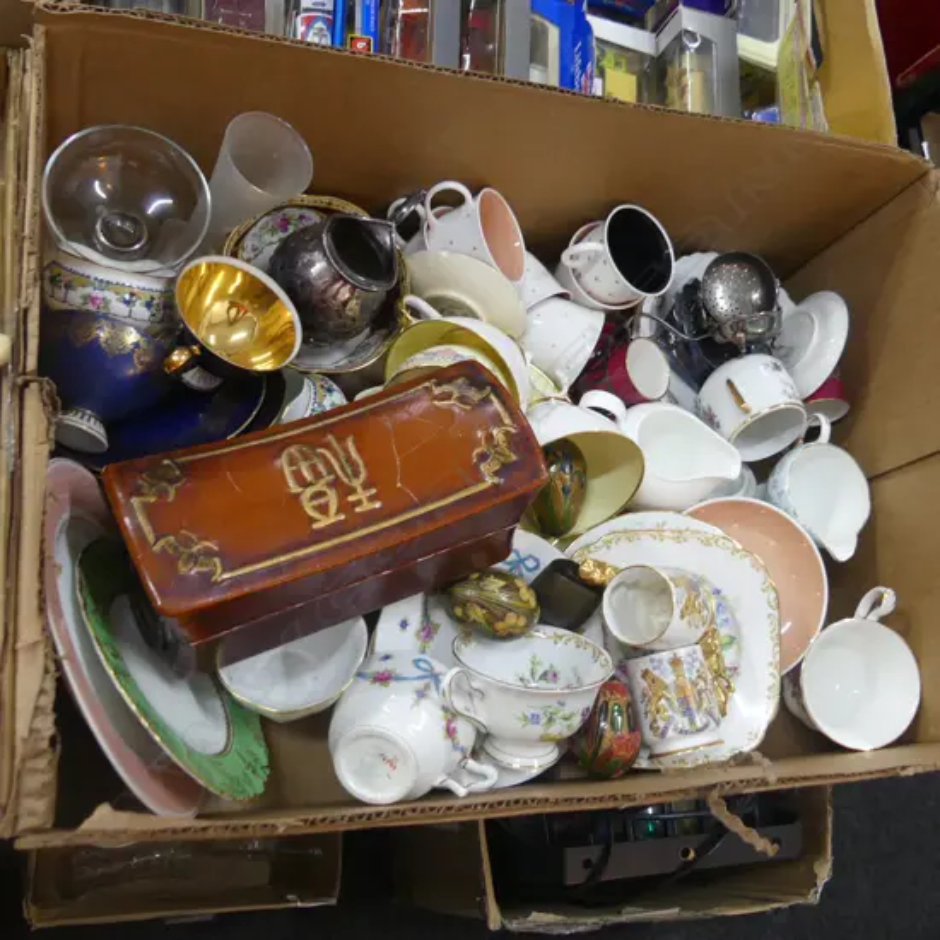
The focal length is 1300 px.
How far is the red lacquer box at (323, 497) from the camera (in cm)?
78.1
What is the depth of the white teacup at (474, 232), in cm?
84.6
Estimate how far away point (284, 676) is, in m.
0.784
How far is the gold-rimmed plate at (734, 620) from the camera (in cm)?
82.3
